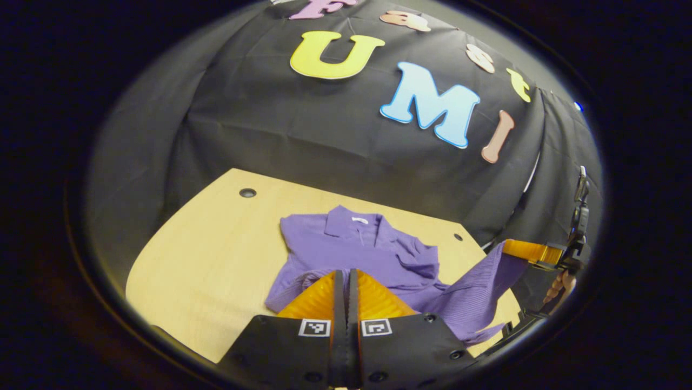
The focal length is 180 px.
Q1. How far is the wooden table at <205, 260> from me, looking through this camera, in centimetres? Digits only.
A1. 26.5

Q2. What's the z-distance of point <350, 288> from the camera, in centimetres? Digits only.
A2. 11.0

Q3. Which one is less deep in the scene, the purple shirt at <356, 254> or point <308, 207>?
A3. purple shirt at <356, 254>

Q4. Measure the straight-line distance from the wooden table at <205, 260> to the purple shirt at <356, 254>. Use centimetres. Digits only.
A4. 37.7

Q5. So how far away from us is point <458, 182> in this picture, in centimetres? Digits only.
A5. 68.7

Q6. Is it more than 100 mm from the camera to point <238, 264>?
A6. Yes

